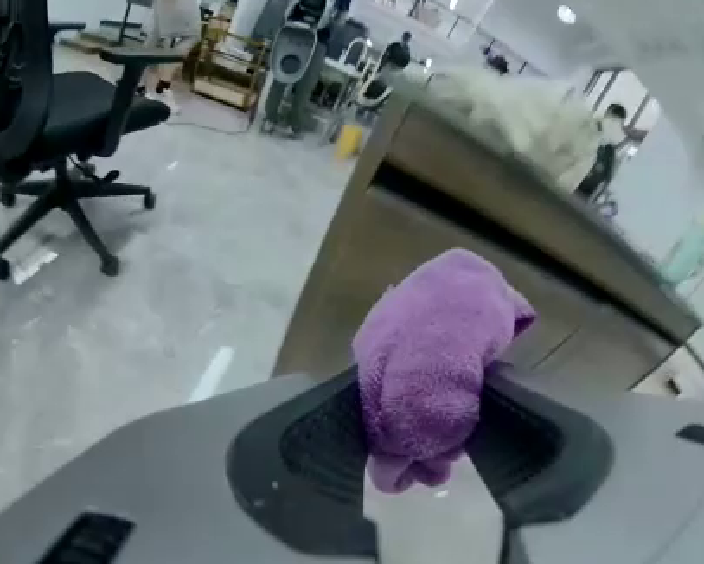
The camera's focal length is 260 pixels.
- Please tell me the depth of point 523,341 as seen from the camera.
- 34.5cm
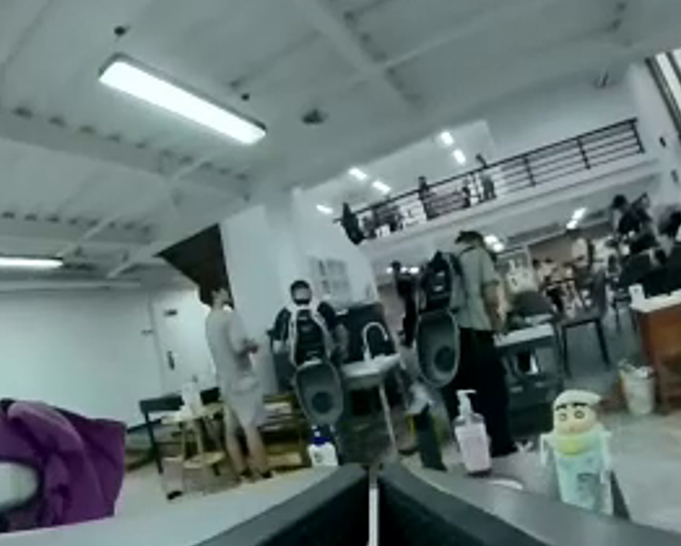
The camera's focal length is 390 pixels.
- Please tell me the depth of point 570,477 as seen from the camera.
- 47.9cm
